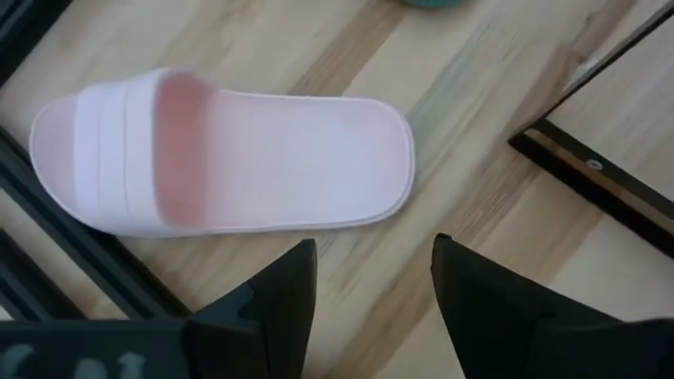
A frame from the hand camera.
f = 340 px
<question>I want to know how far the spot at pixel x=466, y=186 is from the spot at pixel x=36, y=147. Answer in cm. Number only.</question>
<answer>28.3</answer>
<question>Does the spot at pixel x=205, y=122 sit beyond the 51 cm mark from the camera?</question>
<answer>No.</answer>
<question>Compute the norm of the vector from the spot at pixel x=302, y=333 to the spot at pixel x=17, y=154. Answer in cm. Number only.</question>
<answer>28.4</answer>
<question>How far into the scene is the spot at pixel x=44, y=187, counting from the camera? Answer in cm. Number only.</question>
<answer>22.3</answer>
<question>camera to the spot at pixel x=358, y=94 distance pls
Answer in cm. Number only.</question>
<answer>23.0</answer>
